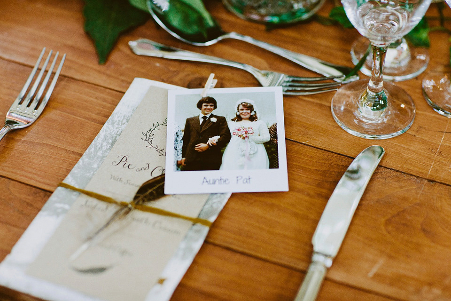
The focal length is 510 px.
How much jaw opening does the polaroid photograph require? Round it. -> ~9 cm
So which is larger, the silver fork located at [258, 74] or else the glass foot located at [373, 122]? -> The silver fork
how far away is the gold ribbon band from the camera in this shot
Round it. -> ~35 cm
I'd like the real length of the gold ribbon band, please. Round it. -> ~11 cm
